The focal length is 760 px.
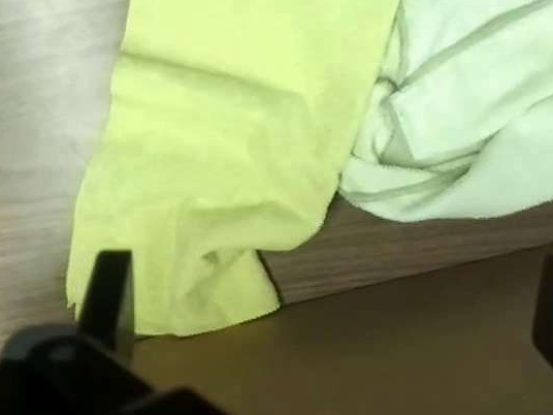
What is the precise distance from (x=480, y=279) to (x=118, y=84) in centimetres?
26.1

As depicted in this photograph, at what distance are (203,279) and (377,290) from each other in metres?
0.118

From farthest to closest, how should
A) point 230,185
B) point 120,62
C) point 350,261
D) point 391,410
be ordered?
1. point 350,261
2. point 230,185
3. point 120,62
4. point 391,410

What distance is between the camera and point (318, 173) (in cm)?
48.2

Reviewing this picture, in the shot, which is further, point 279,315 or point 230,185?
point 279,315

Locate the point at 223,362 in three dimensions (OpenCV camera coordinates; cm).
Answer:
(-3.5, 9.9, 48.7)

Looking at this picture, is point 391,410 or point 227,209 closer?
point 391,410

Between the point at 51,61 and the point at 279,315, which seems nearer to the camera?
the point at 51,61

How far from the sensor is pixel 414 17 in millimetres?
450

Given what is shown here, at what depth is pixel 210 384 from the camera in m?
0.468

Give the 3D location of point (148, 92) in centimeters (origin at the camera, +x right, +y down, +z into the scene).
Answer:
(-8.0, -7.2, 46.2)

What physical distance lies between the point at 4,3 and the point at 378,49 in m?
0.238

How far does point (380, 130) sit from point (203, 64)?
117mm

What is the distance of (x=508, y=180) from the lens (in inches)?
18.83

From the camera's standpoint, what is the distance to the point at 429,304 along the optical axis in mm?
491

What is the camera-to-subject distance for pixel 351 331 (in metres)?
0.483

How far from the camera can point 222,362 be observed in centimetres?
48.8

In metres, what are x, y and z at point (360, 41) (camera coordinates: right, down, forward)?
(0.049, -0.099, 0.456)

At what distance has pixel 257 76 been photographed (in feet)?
1.550

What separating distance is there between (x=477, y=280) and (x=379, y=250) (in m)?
0.065

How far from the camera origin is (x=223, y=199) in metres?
0.494

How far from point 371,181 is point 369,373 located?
0.392 ft

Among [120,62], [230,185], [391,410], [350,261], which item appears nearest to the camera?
[391,410]
